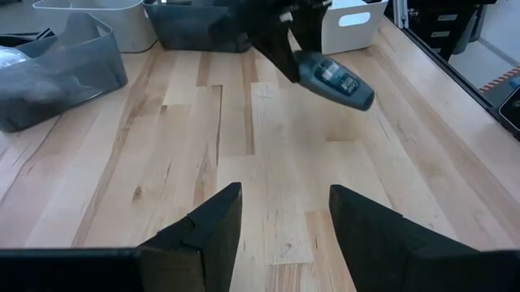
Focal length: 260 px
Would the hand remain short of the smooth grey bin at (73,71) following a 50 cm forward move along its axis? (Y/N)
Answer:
N
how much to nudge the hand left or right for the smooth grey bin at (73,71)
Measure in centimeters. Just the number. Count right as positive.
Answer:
-27.2
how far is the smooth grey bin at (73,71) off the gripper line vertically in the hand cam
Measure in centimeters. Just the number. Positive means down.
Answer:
-3.2
